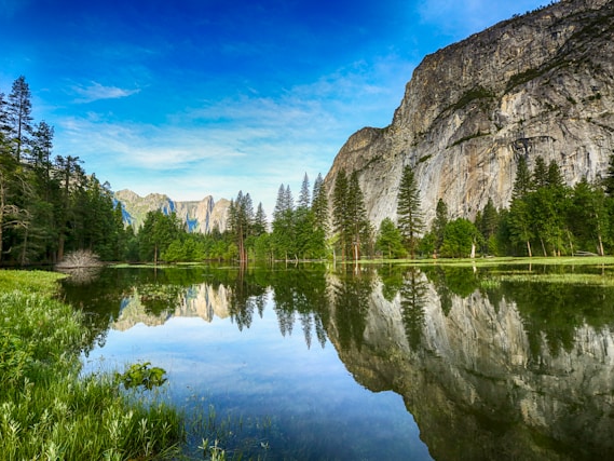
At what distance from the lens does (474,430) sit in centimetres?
452

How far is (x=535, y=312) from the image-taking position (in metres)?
11.6

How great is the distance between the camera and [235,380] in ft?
22.1

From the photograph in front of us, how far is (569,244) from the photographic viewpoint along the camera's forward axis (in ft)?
182

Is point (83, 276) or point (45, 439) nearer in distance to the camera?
point (45, 439)

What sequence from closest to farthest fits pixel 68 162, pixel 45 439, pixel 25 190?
1. pixel 45 439
2. pixel 25 190
3. pixel 68 162

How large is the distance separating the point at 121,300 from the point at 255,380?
14057 mm

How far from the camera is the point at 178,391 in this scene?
6028mm

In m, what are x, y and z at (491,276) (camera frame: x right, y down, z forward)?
(14.34, 3.63, 25.10)

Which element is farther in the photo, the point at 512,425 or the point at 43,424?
the point at 512,425

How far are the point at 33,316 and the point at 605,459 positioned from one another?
12.9m

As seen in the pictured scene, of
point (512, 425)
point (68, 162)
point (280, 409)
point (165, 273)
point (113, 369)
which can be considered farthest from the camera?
point (68, 162)

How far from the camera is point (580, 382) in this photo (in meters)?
5.80

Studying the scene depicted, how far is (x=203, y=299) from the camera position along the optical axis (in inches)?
743

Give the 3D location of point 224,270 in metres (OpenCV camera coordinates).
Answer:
(-13.05, 6.39, 51.35)

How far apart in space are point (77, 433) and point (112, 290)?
21057 mm

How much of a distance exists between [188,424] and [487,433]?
420 cm

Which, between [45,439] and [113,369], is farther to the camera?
[113,369]

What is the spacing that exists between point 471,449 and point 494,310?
9.61m

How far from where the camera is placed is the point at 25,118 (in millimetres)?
48225

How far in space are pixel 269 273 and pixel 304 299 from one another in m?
24.3

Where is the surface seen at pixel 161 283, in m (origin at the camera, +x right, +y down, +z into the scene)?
(-12.83, 4.68, 28.43)

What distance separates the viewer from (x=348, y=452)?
4.15 meters
